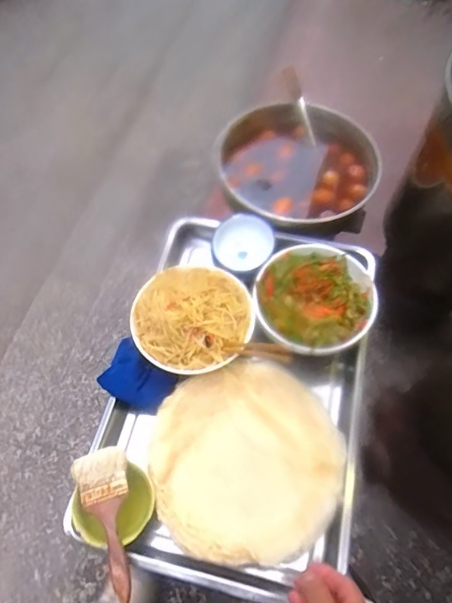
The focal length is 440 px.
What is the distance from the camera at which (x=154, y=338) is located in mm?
690

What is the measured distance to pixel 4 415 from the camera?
138.6cm

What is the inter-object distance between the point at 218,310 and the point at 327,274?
195 millimetres

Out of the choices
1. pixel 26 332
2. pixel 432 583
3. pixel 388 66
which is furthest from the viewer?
pixel 388 66

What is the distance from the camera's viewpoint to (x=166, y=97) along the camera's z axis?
6.766ft

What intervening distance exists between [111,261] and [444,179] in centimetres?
109.5

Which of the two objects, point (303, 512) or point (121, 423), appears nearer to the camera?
point (303, 512)

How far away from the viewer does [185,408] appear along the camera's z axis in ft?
2.323

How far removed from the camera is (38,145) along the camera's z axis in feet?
6.971

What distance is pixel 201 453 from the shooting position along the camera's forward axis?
2.238 ft

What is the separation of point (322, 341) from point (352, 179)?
1.330 ft

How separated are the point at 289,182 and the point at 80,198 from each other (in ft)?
3.950

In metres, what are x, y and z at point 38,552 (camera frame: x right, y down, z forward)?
(-0.466, 0.625, 1.106)

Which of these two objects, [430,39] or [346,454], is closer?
[346,454]

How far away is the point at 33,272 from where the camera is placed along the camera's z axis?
5.390 ft

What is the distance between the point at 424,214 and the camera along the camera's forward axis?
2.792 feet

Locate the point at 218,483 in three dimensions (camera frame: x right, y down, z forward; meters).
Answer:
(-0.012, 0.271, 0.662)

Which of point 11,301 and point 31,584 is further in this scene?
point 11,301

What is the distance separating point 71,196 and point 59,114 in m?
0.583

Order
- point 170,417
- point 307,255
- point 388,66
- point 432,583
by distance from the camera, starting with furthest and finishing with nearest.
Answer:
point 388,66
point 432,583
point 307,255
point 170,417

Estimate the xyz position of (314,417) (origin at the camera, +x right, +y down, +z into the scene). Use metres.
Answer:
(0.137, 0.180, 0.687)

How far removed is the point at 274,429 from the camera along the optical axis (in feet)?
2.277

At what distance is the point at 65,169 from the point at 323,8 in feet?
4.177
